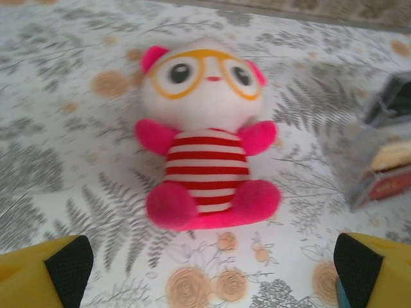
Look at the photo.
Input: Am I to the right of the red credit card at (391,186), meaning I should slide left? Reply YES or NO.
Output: NO
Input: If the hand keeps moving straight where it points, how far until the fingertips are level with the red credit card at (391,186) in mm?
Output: 165 millimeters
